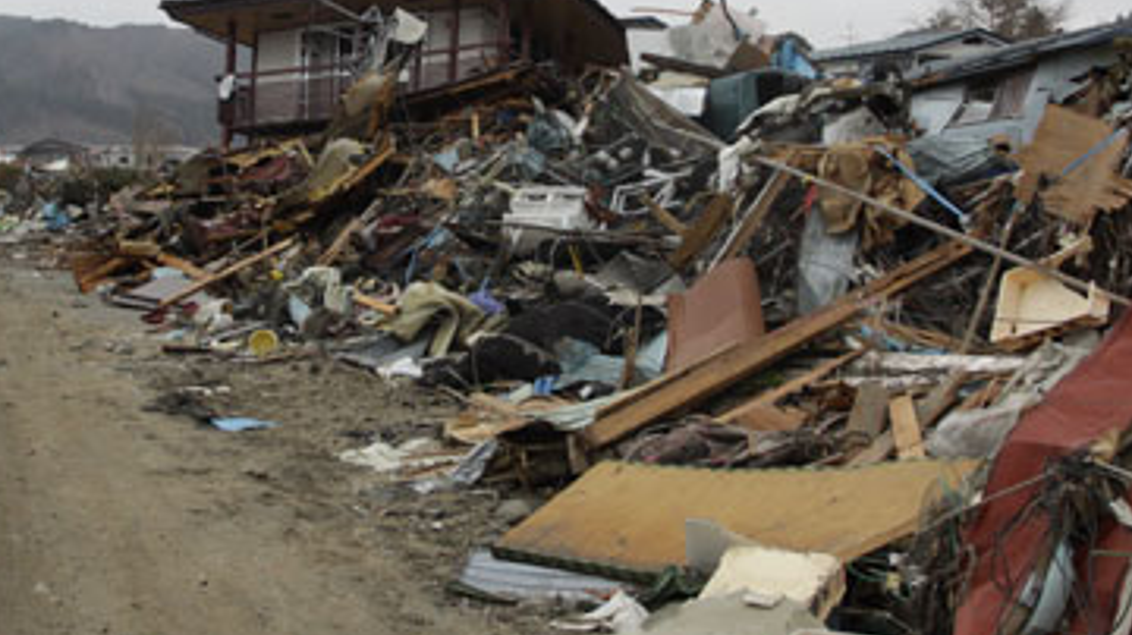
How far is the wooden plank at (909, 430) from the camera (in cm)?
612.9
